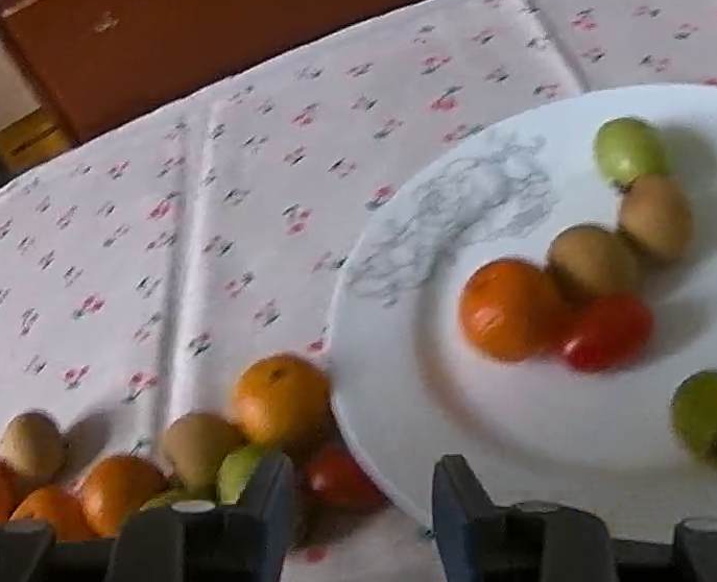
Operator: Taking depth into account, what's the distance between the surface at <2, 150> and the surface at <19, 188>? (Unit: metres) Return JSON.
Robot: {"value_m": 0.195}
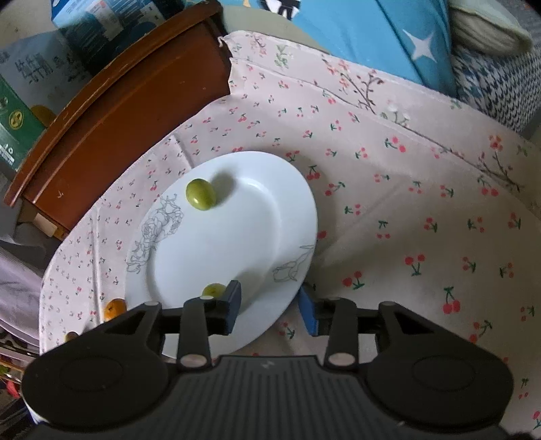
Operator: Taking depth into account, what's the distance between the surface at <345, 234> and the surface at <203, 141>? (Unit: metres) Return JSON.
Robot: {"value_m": 0.243}
